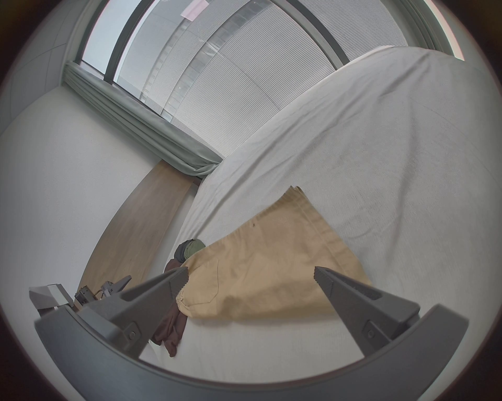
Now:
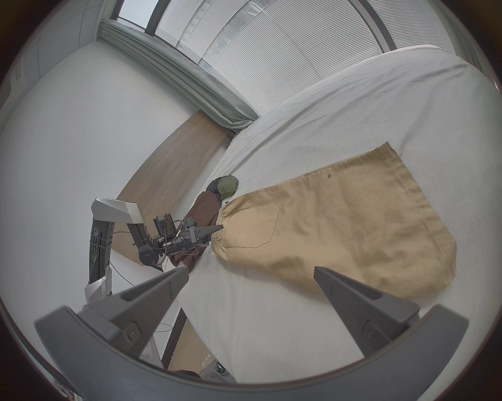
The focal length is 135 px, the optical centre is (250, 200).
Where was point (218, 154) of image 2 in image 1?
[186, 206]
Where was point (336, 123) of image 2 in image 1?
[304, 169]
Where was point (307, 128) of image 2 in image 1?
[270, 178]
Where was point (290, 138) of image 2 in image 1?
[254, 192]
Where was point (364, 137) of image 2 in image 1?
[345, 189]
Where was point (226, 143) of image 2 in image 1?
[193, 191]
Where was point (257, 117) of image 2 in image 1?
[221, 159]
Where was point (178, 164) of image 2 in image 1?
[144, 224]
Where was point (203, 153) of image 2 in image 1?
[170, 206]
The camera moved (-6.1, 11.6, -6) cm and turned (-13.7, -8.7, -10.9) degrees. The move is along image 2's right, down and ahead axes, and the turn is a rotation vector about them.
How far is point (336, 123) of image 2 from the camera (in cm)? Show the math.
Match in image 1: (304, 169)
Lens distortion: too large to triangulate
Depth ≈ 33.4 cm
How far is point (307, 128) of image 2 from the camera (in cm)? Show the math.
Match in image 1: (270, 178)
Lens distortion: too large to triangulate
Depth ≈ 43.4 cm
